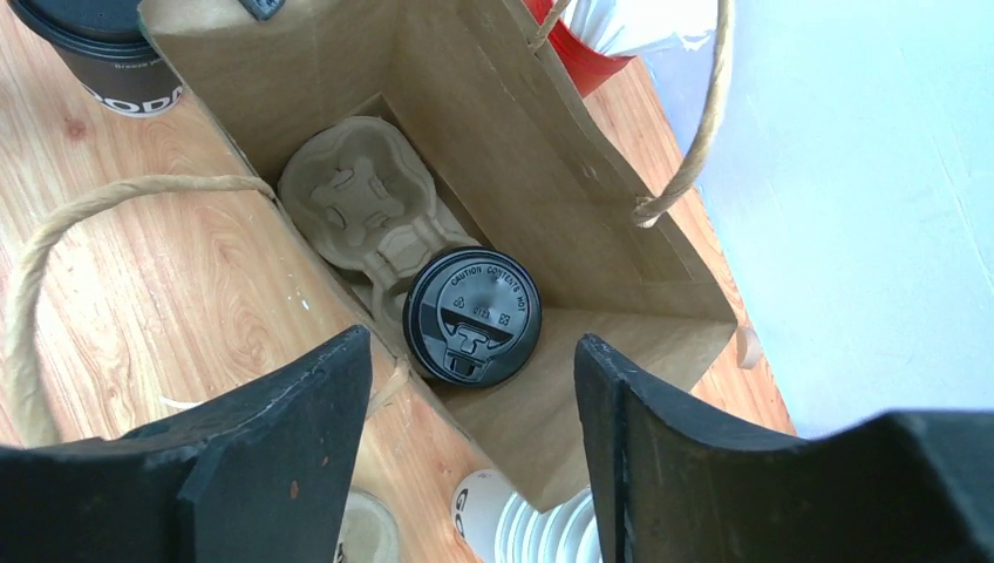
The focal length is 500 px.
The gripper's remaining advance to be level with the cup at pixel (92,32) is 7.5 inches.
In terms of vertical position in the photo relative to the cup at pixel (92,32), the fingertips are further down.
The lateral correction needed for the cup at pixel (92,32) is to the left.
